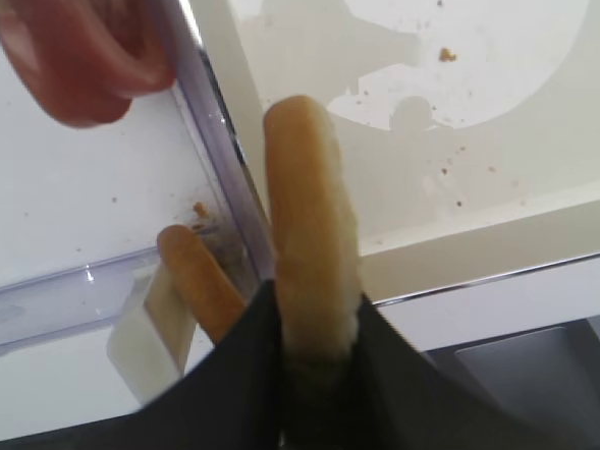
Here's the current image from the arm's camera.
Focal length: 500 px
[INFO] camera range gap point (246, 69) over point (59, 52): 2.4 in
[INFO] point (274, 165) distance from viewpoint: 3.5 in
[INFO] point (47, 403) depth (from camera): 11.1 in
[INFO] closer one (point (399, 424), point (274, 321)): Point (399, 424)
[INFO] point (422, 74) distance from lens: 7.4 in
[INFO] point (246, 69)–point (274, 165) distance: 4.2 in
